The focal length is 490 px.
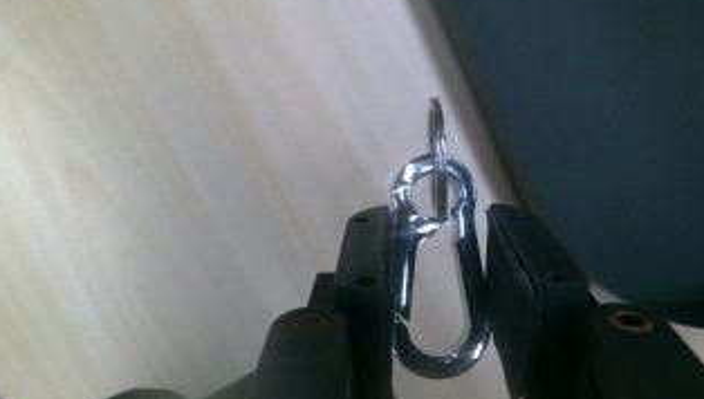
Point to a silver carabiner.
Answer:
(411,256)

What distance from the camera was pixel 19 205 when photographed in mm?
193

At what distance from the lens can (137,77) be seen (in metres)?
0.187

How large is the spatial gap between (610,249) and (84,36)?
21.3 centimetres

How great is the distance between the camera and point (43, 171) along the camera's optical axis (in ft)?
0.627

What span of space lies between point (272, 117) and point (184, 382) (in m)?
0.109

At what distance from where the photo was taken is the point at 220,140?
18.7cm

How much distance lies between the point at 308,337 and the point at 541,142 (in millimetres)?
142

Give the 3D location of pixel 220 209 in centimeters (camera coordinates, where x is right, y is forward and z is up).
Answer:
(-4.9, 18.9, -0.4)

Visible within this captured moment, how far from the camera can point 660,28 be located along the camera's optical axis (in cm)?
17.4

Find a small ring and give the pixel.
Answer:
(438, 126)

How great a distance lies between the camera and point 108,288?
19.3cm

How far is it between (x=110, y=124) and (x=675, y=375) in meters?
0.191

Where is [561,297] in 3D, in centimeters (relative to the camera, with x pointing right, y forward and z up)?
(3.2, 7.2, -1.5)

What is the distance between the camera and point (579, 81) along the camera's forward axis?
17.8 centimetres

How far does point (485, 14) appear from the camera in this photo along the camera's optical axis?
0.584 ft
